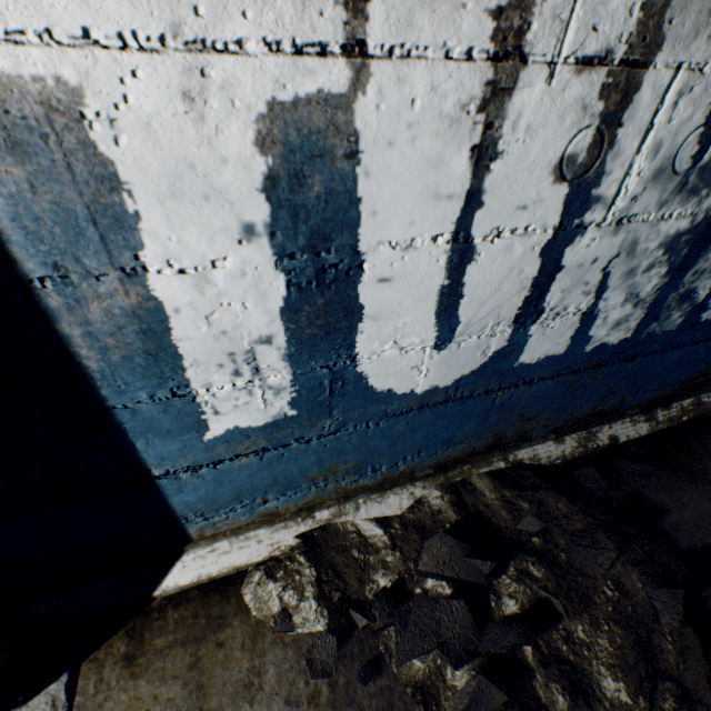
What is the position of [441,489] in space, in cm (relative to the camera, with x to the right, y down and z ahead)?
(39, 61, 163)

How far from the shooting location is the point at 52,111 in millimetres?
507

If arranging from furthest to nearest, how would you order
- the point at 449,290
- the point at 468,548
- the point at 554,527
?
1. the point at 554,527
2. the point at 468,548
3. the point at 449,290

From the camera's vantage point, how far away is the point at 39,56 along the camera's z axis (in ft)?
1.55

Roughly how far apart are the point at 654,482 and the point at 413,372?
158cm

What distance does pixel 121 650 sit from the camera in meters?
1.23

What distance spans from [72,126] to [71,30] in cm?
11

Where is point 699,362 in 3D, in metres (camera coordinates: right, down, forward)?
(1.76, 0.04, 1.82)

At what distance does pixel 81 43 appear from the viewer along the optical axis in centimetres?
48

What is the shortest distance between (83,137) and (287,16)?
1.16 ft

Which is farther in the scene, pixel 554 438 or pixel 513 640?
pixel 554 438

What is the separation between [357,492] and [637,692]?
111 centimetres

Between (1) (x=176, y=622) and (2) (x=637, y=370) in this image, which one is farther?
(2) (x=637, y=370)

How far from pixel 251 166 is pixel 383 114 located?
26cm

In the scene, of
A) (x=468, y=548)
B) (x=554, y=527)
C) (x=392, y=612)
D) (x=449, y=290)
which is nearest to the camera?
(x=449, y=290)

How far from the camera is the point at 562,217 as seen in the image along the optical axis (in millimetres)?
929

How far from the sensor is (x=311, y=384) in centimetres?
102

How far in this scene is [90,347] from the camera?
0.74m

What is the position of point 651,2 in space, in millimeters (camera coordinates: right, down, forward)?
(558, -665, 670)

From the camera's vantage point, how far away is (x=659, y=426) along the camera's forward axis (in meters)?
2.00

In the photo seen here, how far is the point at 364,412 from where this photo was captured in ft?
3.90

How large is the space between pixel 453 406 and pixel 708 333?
1.33 meters

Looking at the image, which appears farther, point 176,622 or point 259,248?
point 176,622
